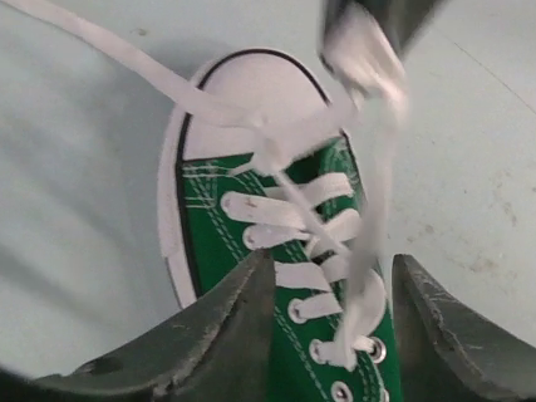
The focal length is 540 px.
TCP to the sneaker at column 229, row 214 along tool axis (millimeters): 50
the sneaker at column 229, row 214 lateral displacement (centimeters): left 4.0
